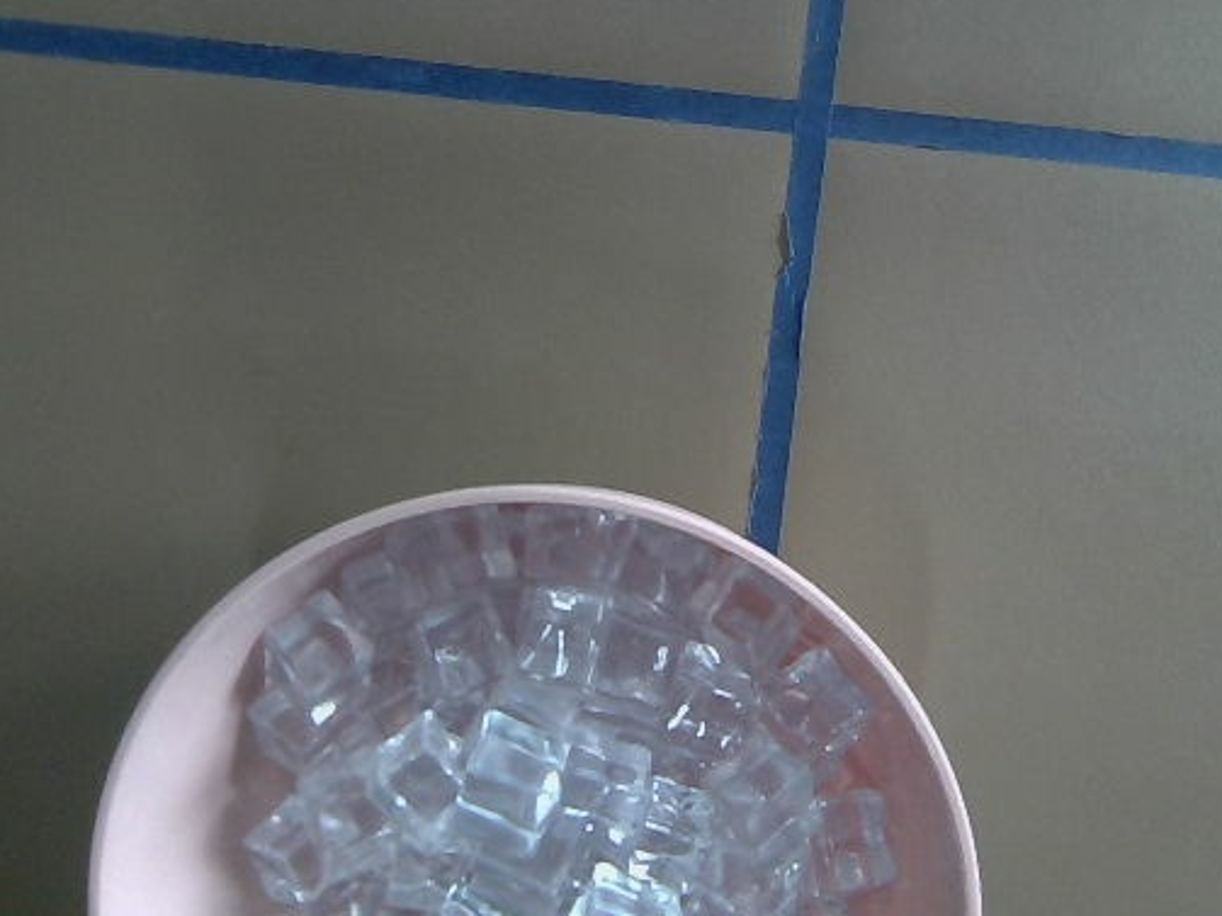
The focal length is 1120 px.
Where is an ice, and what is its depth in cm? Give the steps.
Pixel: (851, 856)
Edges: (812, 849), (884, 838)
Size in the image = √((884 - 812)² + (849 - 838)²) = 73 px
Real size ≈ 1.9 cm
Distance from the camera = focal length × real size / size in the image = 1120 × 1.9 / 73 = 29.2 cm
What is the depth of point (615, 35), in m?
0.333
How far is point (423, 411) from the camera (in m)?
0.343
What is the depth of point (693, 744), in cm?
29.3
